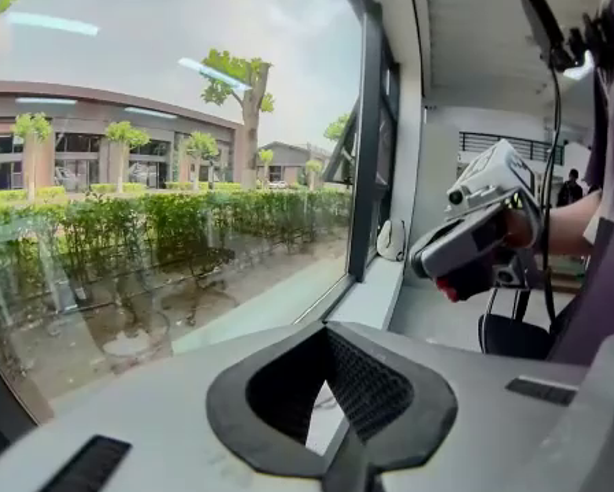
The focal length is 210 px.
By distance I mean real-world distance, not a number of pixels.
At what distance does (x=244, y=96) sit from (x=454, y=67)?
9.102ft

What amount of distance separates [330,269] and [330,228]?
235 mm

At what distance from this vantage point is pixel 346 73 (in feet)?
2.955

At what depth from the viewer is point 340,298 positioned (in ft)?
3.645

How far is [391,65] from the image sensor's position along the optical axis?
1477 mm

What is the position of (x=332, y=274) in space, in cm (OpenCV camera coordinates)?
(14.5, 16.7, 118.6)

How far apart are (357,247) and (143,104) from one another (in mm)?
1205

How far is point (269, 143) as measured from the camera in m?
0.689

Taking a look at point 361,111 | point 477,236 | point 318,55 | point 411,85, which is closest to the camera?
point 477,236

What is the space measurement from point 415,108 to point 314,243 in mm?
1702

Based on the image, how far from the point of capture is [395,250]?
67.28 inches

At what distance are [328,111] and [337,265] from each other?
85.2 centimetres

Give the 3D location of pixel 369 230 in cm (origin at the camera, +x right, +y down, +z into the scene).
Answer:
(38.6, -9.1, 124.2)

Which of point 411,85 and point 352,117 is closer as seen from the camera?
point 352,117

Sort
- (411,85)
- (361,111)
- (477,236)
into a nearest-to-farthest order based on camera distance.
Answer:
1. (477,236)
2. (361,111)
3. (411,85)

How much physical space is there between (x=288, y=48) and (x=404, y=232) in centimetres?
162.9

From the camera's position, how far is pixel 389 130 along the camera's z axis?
5.215 ft

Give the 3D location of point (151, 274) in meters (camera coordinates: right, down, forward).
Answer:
(-0.408, 0.083, 0.481)

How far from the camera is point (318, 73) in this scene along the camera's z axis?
29.92 inches

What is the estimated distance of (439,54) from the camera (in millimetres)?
1429

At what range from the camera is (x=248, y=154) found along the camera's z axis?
63.9cm

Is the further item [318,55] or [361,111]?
[361,111]
